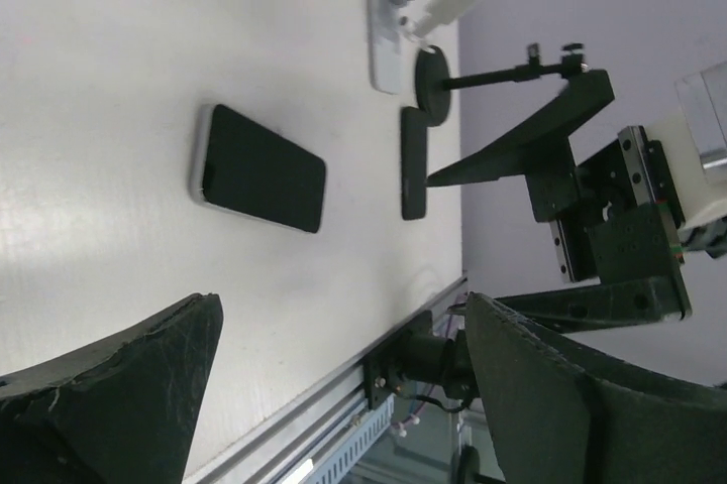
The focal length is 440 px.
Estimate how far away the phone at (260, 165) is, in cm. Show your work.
True span: about 6.9 cm
Endpoints: (247, 215), (270, 131)
Span in the image = sqrt((270 - 247)^2 + (215 - 131)^2) = 87 px
Depth = focal length * true span / span in the image = 440 * 6.9 / 87 = 34.9 cm
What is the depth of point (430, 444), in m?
0.90
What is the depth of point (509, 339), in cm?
10.7
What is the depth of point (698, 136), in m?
0.19
